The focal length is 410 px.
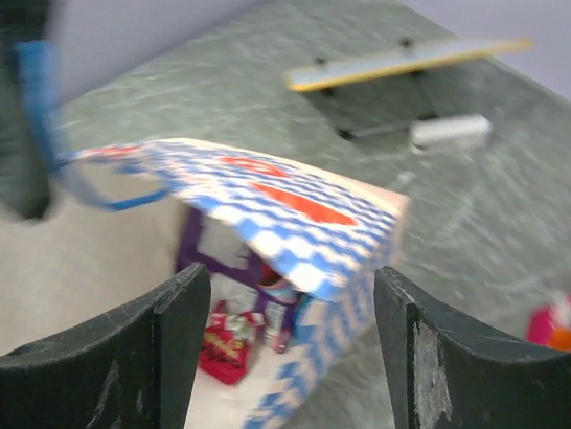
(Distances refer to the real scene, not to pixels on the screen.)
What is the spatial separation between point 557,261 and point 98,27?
784 mm

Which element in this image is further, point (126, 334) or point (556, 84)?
point (556, 84)

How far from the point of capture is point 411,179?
0.56 m

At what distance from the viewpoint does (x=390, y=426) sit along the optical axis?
399 millimetres

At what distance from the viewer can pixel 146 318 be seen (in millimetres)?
96

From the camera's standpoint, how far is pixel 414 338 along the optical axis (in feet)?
0.31

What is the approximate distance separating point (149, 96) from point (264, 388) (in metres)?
0.54

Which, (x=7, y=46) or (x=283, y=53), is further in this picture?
(x=283, y=53)

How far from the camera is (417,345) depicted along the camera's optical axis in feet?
0.30

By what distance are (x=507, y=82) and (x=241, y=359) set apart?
572 millimetres

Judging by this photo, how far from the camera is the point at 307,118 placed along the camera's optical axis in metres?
0.64

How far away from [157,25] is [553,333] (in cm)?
78.6

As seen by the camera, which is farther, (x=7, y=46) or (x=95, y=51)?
(x=95, y=51)

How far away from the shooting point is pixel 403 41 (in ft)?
2.30

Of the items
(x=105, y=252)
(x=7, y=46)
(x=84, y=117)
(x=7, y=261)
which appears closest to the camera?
(x=7, y=46)

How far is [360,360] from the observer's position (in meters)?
0.44

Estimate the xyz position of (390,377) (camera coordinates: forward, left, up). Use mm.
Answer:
(120, -31, -48)

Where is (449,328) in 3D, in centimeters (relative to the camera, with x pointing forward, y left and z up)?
(8.3, -3.4, -2.4)

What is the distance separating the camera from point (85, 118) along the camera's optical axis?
71.5cm

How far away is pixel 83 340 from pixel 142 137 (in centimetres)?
63.5

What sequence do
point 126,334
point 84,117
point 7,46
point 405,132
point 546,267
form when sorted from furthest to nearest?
1. point 84,117
2. point 405,132
3. point 546,267
4. point 7,46
5. point 126,334

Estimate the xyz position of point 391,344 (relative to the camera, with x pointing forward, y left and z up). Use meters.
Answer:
(0.119, -0.031, -0.038)

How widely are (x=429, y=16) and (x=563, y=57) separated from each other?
259mm
